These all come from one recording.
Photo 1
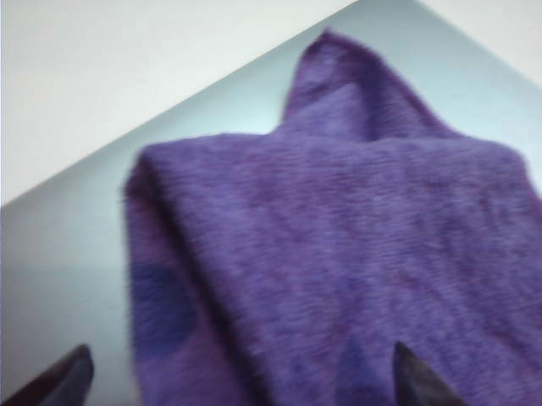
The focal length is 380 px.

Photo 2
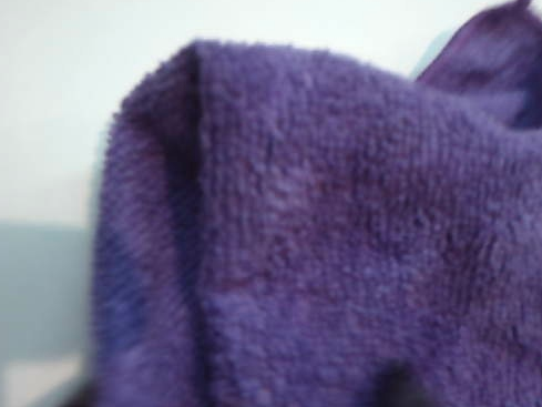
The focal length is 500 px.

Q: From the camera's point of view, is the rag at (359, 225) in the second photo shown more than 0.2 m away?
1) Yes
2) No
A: 2
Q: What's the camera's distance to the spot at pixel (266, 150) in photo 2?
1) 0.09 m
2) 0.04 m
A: 1
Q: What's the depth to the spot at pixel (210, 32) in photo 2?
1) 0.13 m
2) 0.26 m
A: 1
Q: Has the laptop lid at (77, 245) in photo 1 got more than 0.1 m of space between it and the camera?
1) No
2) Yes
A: 2
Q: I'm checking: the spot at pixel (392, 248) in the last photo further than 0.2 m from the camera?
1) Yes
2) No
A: 2
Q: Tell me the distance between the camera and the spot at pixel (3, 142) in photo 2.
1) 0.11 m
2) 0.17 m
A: 1
